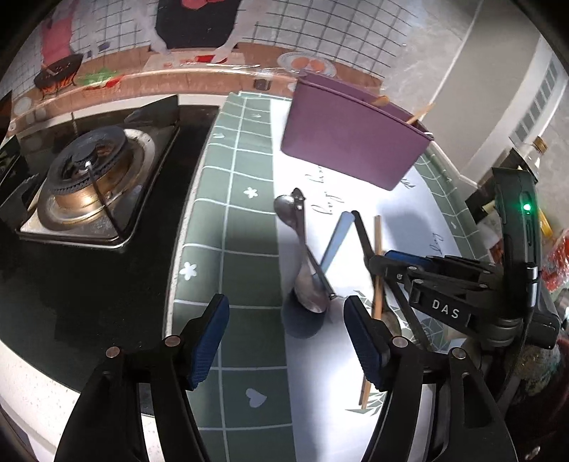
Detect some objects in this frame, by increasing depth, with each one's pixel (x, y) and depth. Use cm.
metal spoon: [315, 298], 16.4 cm
wooden chopstick: [376, 310], 18.2 cm
purple plastic bin: [333, 124], 22.6 cm

